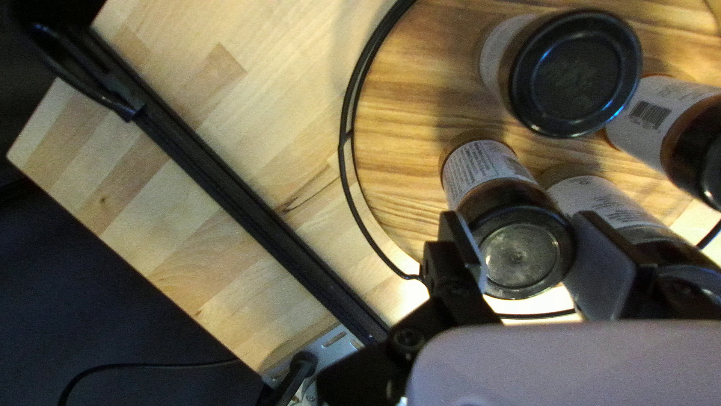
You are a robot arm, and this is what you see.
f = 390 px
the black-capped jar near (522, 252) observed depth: 15 centimetres
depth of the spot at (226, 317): 39 centimetres
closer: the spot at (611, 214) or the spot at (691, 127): the spot at (691, 127)
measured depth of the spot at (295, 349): 39 centimetres
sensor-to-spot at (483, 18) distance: 23 centimetres
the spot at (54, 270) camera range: 63 centimetres
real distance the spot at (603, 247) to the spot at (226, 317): 35 centimetres
